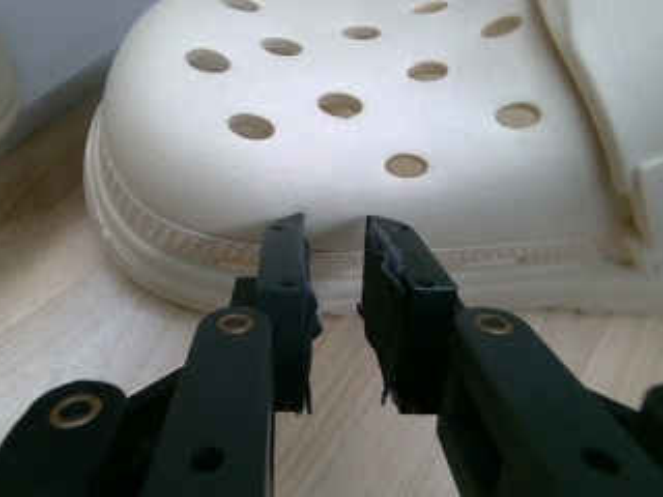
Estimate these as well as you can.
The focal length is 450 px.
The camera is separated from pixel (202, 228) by 108 mm.
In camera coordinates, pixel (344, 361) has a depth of 152 mm.
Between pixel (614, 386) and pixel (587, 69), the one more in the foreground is pixel (587, 69).
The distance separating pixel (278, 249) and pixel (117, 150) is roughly 55 mm.
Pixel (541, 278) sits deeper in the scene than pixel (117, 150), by 34 mm.
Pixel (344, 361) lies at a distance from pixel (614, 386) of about 109 mm.
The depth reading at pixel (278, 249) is 90 mm.
